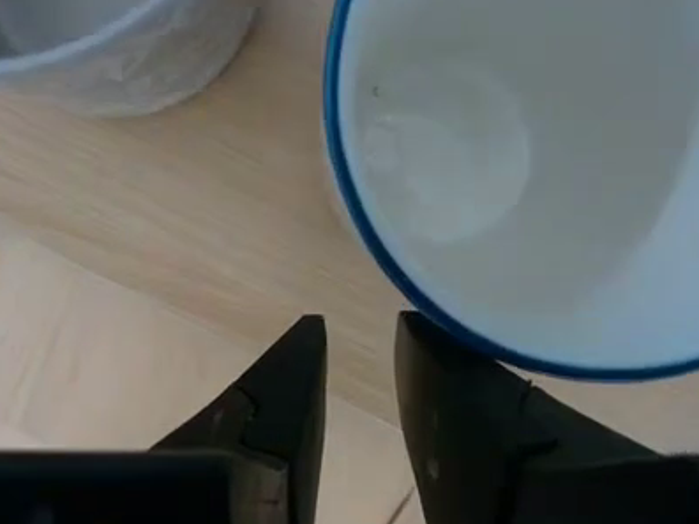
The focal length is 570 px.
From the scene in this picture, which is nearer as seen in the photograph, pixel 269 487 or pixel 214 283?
pixel 269 487

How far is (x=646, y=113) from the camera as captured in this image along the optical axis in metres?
0.14

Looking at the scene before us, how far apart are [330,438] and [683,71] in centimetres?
17.6

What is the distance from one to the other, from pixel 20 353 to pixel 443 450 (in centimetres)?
20.5

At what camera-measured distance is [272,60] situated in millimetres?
183

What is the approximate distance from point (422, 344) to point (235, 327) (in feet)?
0.35

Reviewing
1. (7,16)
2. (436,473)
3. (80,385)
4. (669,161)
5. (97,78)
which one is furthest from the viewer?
(80,385)

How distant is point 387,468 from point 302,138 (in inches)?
5.52

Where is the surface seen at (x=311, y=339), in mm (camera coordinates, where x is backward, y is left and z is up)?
(-93, 6, -13)

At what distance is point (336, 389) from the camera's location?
0.19m

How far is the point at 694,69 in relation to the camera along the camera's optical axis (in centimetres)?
12.4

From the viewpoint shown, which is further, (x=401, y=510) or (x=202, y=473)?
(x=401, y=510)

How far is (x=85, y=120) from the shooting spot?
17.5 cm

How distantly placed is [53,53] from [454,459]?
8.3cm

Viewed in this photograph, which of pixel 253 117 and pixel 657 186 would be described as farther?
pixel 253 117

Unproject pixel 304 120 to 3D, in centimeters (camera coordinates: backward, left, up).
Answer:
(-18.6, 1.5, 4.6)

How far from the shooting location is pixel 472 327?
0.09 meters

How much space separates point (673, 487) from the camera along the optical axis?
0.04 metres

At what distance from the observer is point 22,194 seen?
0.17m

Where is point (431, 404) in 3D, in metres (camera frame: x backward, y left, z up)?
(-0.072, -0.010, -0.018)

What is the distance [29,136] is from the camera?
17.3 centimetres

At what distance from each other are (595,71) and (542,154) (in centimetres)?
2.9

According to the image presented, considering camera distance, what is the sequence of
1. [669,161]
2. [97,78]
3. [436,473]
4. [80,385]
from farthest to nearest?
[80,385], [669,161], [97,78], [436,473]
